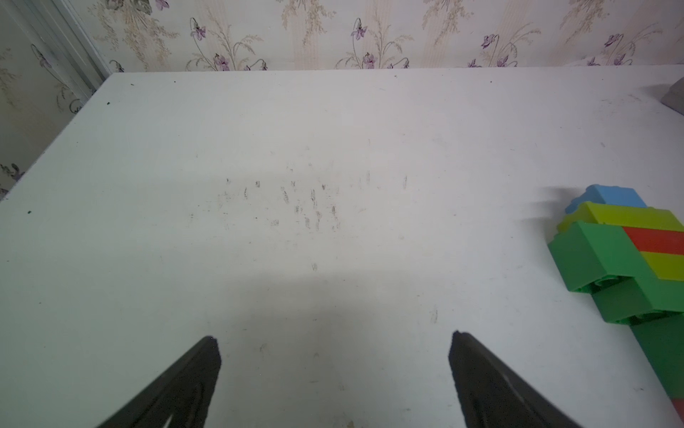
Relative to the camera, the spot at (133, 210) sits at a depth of 21.2 centimetres.
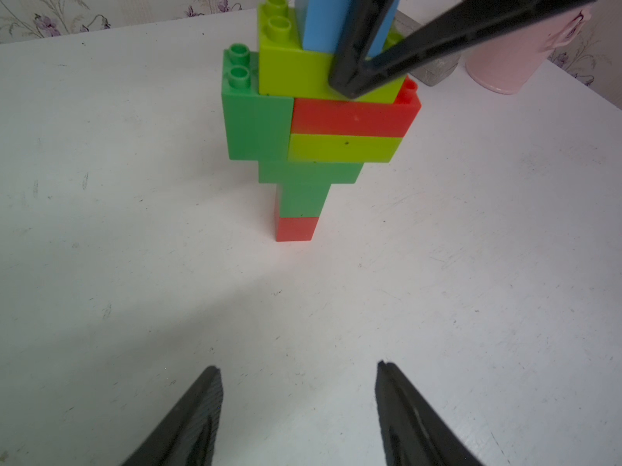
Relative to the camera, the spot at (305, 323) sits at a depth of 20.4 centimetres.
